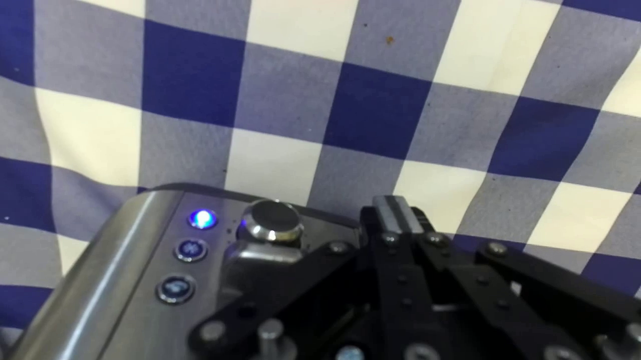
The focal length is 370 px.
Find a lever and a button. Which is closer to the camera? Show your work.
Lever: pixel (254, 259), depth ~ 12.1 cm
Button: pixel (202, 219), depth ~ 14.3 cm
Compare the depths: 12.1 < 14.3
Answer: lever
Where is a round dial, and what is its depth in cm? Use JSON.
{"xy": [276, 219], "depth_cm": 13.4}
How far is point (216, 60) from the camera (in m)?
0.170
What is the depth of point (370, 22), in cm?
16.5
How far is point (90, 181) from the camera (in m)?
0.193
